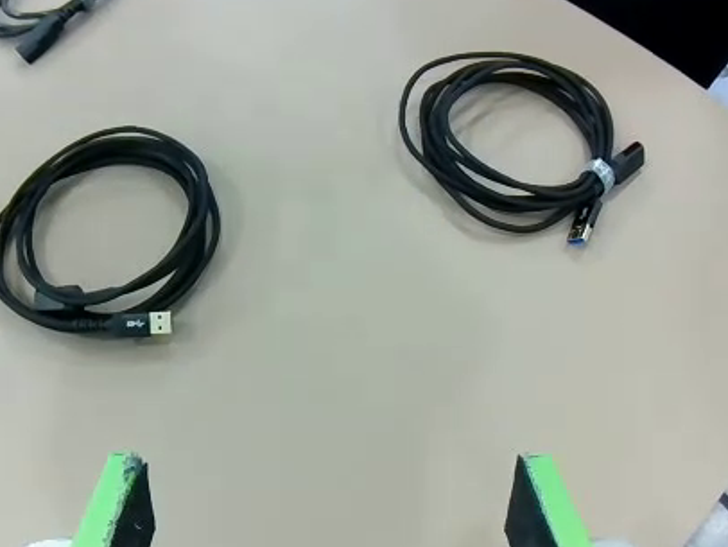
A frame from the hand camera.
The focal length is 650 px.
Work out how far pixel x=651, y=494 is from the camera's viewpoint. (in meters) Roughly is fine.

Roughly 0.30 meters.

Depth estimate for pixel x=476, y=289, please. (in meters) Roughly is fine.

Roughly 0.37 meters.

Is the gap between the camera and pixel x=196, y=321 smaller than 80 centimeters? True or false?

True.

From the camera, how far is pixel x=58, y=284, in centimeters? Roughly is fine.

Roughly 38 centimeters.

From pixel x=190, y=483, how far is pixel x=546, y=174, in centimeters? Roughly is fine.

Roughly 28 centimeters.

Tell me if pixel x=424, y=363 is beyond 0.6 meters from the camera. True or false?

False.

